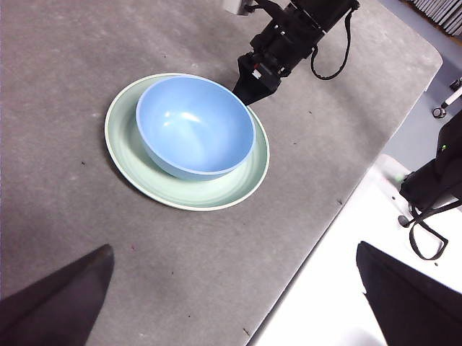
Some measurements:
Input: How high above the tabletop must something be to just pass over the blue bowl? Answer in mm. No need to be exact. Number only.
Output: 55
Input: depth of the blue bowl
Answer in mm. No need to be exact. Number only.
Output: 429
